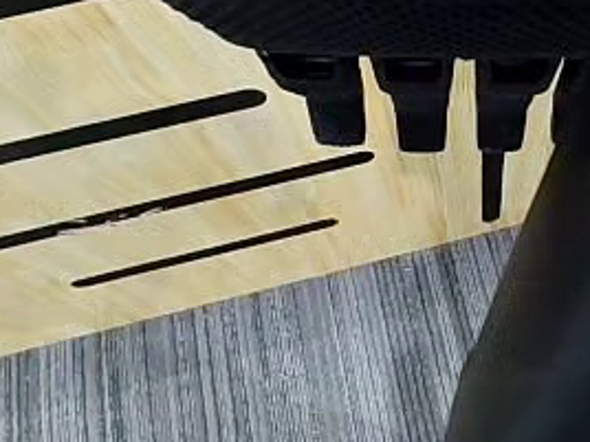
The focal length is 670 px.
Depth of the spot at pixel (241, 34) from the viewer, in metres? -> 0.086 metres
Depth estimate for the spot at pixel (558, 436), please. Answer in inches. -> 2.4 inches
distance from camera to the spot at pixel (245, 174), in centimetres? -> 43.3 centimetres
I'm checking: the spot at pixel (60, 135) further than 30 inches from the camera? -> no
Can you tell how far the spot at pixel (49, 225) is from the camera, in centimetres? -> 46.2 centimetres
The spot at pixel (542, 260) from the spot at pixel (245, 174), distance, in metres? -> 0.377 metres
